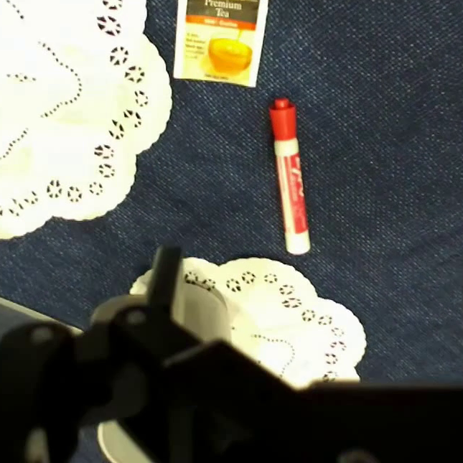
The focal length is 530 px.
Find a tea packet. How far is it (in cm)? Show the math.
Pixel: (220, 31)
Edge pixels: (176, 26), (263, 36)
Size in pixels = √((263 − 176)² + (36 − 26)²) = 88 px
True size ≈ 5.7 cm
Distance from the camera = focal length × true size / size in pixels = 530 × 5.7 / 88 = 34.3 cm
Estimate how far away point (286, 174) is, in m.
0.38
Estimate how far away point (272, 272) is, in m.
0.43
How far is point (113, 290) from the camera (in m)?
0.44
